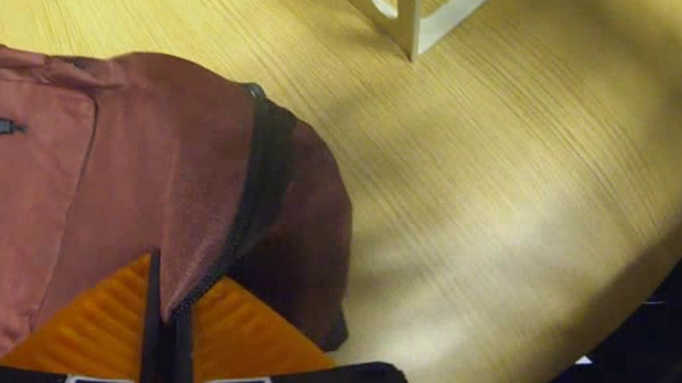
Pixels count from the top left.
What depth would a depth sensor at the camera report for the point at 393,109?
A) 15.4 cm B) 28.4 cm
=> B
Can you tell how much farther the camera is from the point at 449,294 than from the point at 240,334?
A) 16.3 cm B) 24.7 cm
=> A
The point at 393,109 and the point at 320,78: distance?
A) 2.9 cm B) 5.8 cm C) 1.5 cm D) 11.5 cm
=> B
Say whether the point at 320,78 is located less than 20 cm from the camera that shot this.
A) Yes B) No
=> B
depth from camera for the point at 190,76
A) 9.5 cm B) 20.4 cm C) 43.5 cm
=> B
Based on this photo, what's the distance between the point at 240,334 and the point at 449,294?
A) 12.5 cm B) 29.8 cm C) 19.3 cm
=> C
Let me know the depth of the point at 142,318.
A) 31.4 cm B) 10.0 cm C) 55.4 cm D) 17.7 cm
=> B
